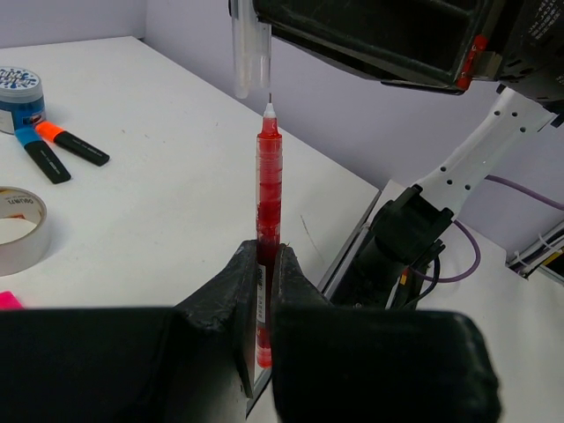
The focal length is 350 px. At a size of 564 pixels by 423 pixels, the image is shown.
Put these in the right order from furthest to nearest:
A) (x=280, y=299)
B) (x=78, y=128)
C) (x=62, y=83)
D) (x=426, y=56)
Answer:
1. (x=62, y=83)
2. (x=78, y=128)
3. (x=426, y=56)
4. (x=280, y=299)

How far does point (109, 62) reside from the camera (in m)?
0.711

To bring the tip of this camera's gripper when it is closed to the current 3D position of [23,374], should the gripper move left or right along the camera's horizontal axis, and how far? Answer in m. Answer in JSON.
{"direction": "left", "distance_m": 0.017}

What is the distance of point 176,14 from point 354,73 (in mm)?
790

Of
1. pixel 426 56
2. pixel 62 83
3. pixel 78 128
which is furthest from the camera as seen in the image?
pixel 62 83

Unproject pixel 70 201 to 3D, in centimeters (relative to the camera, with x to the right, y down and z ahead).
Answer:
(-26.6, -1.7, 43.3)

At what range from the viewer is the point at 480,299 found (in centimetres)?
57.4

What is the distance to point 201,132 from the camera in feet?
2.101

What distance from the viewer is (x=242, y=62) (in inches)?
4.77

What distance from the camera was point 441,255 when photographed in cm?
61.9

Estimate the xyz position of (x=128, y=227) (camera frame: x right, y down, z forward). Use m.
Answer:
(-0.194, 0.017, 0.434)

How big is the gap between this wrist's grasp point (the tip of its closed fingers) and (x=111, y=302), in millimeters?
282

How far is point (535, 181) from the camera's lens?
0.611 metres

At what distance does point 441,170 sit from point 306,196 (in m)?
0.243

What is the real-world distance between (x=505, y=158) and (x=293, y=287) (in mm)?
669

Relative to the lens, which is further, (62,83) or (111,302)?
(62,83)

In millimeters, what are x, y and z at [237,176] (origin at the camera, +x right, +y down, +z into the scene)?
(-75, -64, 585)

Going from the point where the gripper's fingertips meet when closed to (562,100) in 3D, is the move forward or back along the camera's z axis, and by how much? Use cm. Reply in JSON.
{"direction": "forward", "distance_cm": 7.7}

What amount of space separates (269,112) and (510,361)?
559mm

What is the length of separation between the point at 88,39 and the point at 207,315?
88.5 cm

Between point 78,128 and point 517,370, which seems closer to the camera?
point 517,370

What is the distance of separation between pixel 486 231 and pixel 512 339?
9.39 inches

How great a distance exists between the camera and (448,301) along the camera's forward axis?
540 mm

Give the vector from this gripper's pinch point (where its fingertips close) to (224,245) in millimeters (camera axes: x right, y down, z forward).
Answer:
(-72, 25, 318)

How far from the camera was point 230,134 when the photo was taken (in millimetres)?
670

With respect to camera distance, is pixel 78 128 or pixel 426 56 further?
pixel 78 128

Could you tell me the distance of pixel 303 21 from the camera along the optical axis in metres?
0.114
